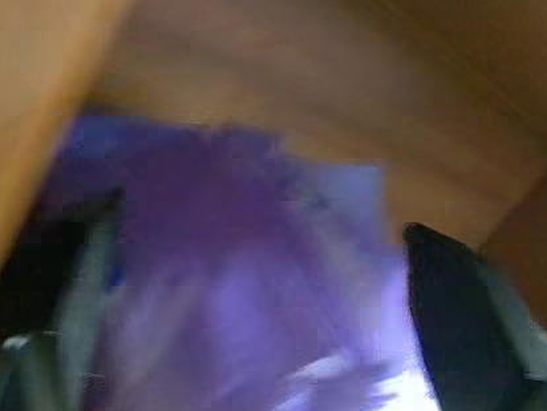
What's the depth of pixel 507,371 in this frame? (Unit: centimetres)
I'd say 8.6 cm.
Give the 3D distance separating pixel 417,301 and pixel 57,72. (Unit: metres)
Around 0.084 m.
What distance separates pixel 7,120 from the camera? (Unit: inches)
2.3 in or so.
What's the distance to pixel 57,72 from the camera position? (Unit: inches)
Approximately 2.3 in.
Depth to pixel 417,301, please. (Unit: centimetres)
Somewhere near 11.2 cm.
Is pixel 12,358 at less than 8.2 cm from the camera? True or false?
true
